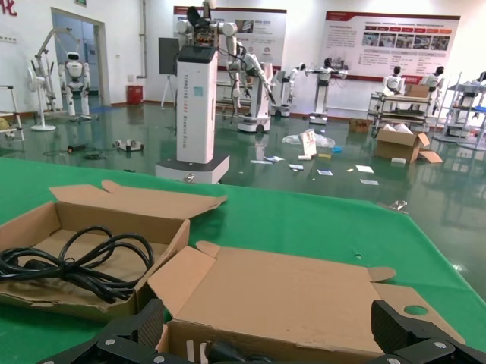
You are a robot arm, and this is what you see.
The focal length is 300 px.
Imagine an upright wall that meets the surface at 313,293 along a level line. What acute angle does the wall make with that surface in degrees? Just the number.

78

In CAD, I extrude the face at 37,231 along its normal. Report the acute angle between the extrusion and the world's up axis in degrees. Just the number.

81

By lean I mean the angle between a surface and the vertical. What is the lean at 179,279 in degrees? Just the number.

62

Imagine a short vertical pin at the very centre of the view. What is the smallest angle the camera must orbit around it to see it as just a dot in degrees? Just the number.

70

